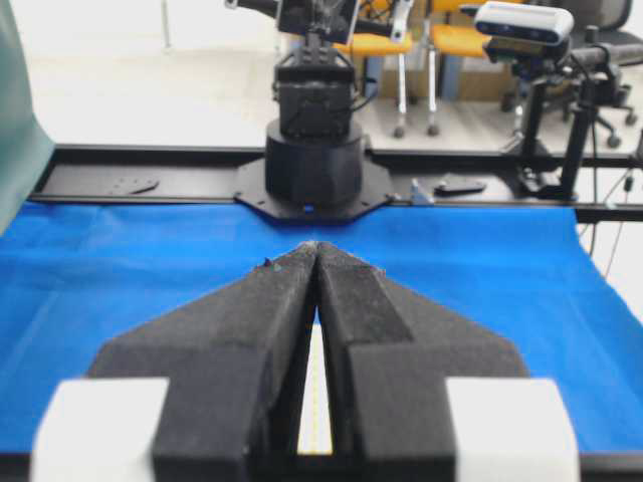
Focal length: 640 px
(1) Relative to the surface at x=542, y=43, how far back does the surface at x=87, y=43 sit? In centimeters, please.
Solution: roughly 361.9 centimetres
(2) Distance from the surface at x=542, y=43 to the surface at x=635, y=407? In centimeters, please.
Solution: roughly 40.7 centimetres
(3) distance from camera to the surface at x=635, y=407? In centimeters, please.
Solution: roughly 52.3 centimetres
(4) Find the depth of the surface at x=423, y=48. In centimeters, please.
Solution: roughly 359.2 centimetres
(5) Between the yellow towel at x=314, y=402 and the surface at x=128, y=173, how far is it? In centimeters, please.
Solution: roughly 50.4 centimetres
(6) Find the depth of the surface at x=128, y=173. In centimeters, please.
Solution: roughly 88.5 centimetres
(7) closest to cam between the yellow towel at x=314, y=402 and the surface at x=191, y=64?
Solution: the yellow towel at x=314, y=402
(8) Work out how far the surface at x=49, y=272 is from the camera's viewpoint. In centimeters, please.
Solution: roughly 68.2 centimetres
